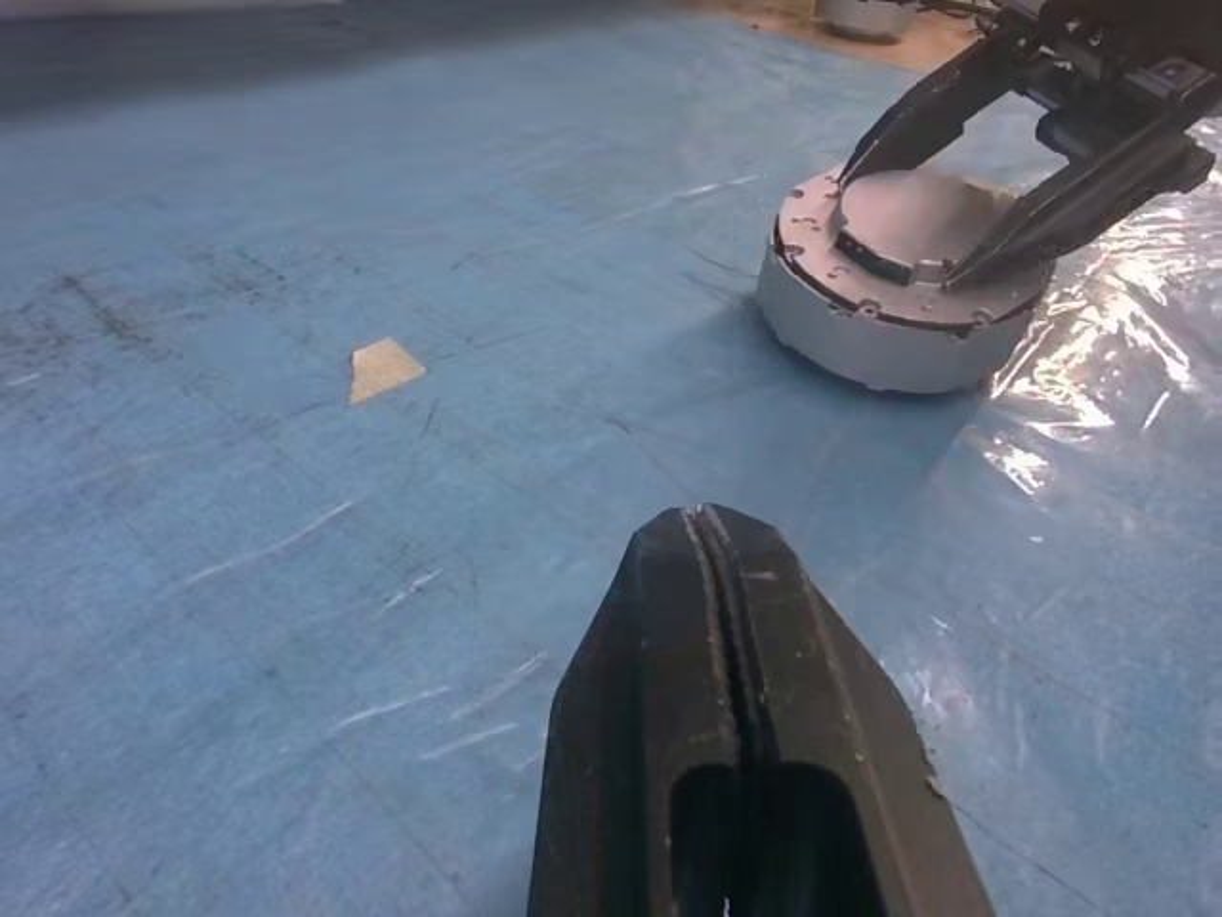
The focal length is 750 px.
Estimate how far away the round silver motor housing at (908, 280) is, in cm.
23.9
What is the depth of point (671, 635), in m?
0.069
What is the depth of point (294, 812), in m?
0.131
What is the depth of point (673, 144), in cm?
42.5
